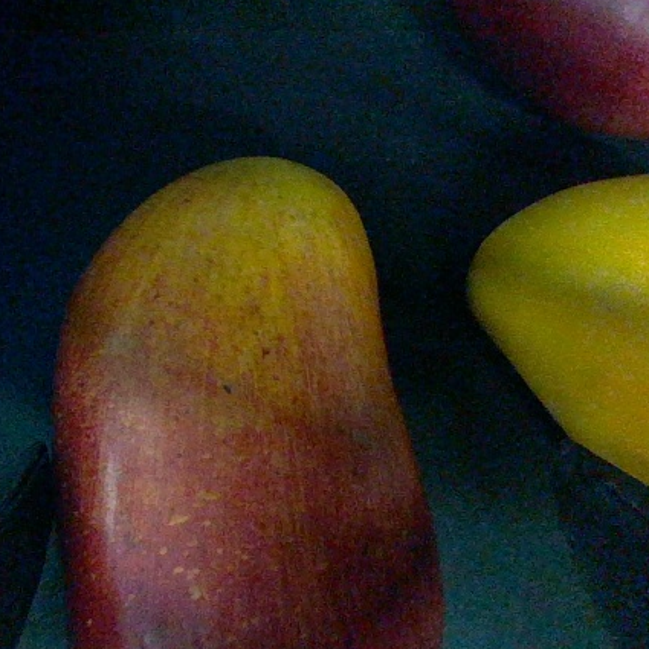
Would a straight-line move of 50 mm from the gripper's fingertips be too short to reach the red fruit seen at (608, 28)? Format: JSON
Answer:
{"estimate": true}
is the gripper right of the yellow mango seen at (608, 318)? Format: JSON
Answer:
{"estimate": false}
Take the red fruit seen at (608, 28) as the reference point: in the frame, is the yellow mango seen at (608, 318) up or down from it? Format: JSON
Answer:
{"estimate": "down"}
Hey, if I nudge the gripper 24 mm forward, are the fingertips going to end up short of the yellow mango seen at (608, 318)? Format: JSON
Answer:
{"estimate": false}
